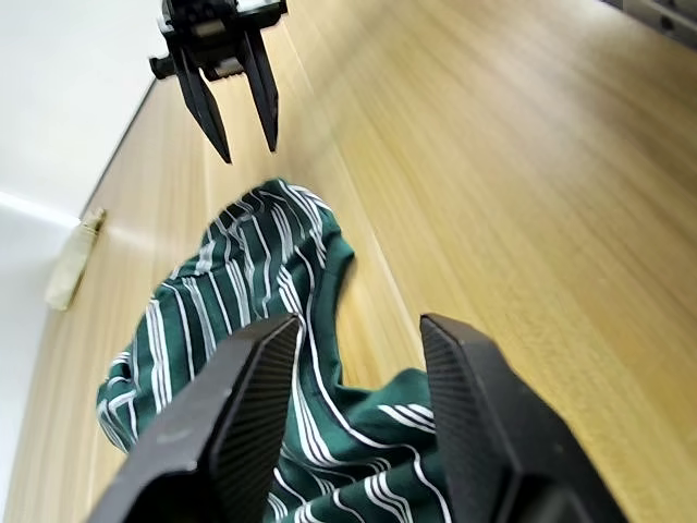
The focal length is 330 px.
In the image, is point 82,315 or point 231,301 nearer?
point 231,301

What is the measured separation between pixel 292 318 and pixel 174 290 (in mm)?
270

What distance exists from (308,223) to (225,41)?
0.147m

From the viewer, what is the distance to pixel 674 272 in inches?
4.79

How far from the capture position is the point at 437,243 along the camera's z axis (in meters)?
0.186

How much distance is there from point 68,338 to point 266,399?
0.725m

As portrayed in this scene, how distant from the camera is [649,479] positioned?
110mm

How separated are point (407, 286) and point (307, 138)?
0.196 metres

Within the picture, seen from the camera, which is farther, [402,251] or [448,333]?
[402,251]

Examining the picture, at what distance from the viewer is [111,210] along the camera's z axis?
675 mm

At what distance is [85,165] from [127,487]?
1.059 m

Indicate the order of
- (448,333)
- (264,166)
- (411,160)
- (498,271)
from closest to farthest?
(448,333), (498,271), (411,160), (264,166)

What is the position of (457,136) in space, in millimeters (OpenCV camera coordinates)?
(65, -91, 204)

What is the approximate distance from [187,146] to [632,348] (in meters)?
0.562

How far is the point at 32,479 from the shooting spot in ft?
1.671

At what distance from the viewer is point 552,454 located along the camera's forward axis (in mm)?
51

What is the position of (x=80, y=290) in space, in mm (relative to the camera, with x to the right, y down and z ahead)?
(-531, 14, 641)

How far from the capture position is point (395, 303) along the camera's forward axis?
0.193 m

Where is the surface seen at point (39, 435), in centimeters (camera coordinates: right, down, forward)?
(-52.3, 25.3, 54.2)

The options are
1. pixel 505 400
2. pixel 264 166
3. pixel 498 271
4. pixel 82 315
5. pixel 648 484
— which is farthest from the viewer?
pixel 82 315

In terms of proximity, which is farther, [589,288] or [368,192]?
[368,192]

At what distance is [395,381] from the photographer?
0.167m

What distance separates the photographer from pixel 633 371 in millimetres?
123
